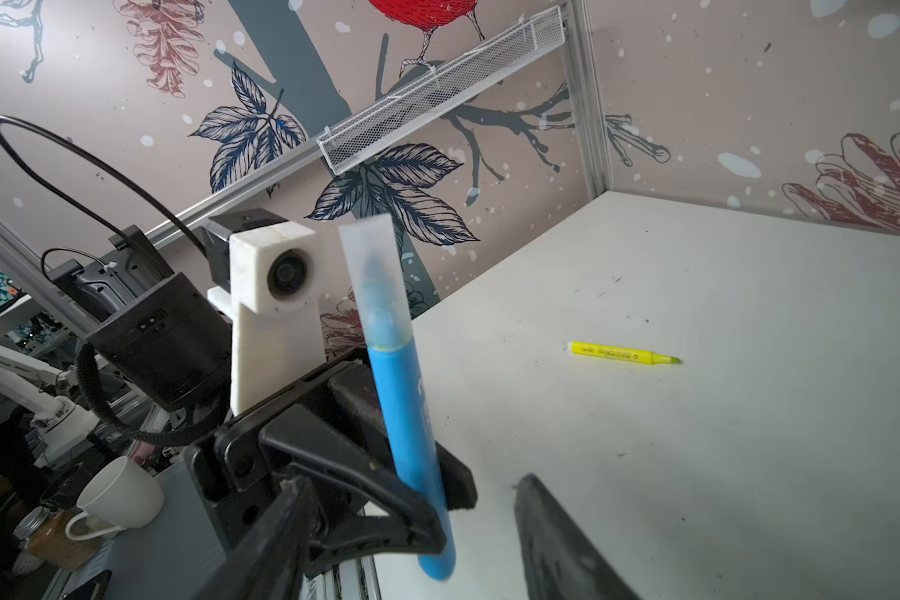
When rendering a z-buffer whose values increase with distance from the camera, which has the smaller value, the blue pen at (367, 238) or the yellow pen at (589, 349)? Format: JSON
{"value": "the blue pen"}
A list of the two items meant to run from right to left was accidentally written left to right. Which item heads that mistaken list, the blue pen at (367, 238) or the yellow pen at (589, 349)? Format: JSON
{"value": "the blue pen"}
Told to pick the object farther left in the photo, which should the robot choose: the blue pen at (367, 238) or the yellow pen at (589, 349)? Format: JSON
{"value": "the blue pen"}
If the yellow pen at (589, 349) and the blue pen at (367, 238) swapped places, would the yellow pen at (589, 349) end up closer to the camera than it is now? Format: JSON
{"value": "yes"}
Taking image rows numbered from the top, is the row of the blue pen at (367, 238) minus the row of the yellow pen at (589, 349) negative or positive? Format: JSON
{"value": "negative"}
